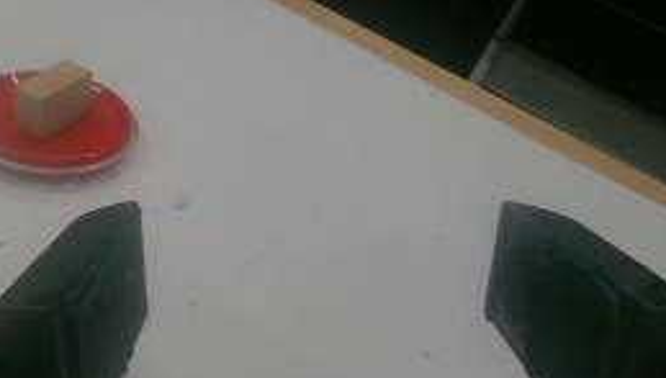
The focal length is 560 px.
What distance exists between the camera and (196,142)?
0.993 feet

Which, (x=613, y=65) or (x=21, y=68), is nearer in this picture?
(x=21, y=68)

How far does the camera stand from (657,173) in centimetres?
157.7

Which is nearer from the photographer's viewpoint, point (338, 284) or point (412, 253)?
point (338, 284)

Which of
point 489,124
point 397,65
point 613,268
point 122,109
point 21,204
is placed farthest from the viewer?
point 397,65

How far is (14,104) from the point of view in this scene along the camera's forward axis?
0.254m

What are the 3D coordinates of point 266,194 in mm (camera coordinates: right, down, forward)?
(-35, 3, 287)

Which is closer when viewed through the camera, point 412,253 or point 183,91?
point 412,253

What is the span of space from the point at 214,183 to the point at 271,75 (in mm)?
135

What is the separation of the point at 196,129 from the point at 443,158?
0.165 m

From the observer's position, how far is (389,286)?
26.5cm

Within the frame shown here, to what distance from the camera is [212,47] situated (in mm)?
394

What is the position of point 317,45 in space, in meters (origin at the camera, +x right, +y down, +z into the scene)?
(-0.014, -0.115, 0.458)

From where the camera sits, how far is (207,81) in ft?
1.169

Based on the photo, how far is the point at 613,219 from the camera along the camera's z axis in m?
0.391

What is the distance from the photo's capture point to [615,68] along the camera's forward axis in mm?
1532

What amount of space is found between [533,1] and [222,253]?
1.538 metres

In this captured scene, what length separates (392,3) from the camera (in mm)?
1862

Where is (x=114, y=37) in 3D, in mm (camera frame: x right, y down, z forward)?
(-145, -100, 361)

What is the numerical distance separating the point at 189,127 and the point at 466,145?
0.649 ft

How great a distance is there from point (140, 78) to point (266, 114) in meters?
0.080

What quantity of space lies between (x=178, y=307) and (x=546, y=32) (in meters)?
1.574

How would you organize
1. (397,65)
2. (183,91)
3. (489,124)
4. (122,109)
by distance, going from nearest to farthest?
(122,109) → (183,91) → (489,124) → (397,65)
